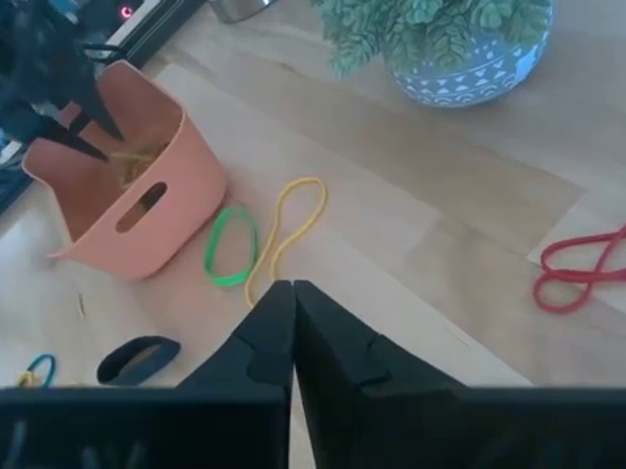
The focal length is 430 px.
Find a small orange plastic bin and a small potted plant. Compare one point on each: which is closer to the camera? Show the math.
Small orange plastic bin: at (131, 253), depth ≈ 31.5 cm
Small potted plant: at (458, 46), depth ≈ 19.5 cm
Depths: 19.5 < 31.5
Answer: small potted plant
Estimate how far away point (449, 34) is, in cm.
19.6
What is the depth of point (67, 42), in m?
0.292
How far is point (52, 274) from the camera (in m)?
0.432
